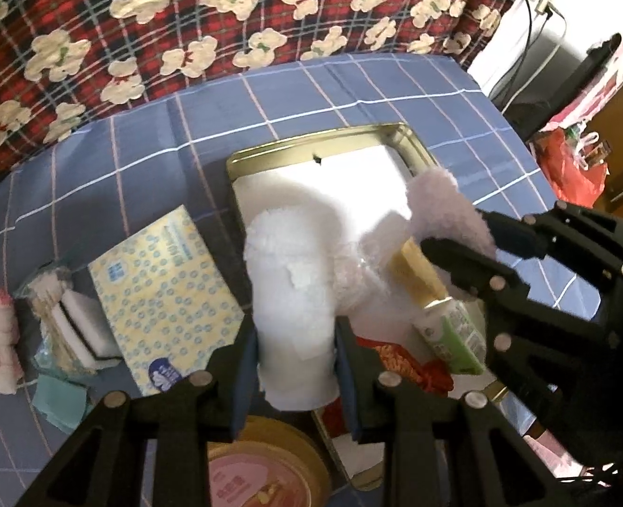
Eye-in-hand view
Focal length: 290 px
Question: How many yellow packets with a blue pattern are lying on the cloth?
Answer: Just one

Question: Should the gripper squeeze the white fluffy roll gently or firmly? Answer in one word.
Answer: Gently

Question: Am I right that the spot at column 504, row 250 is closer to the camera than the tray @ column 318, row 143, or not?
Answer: yes

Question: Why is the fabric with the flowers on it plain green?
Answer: It isn't green; the flowery fabric is a red and dark plaid.

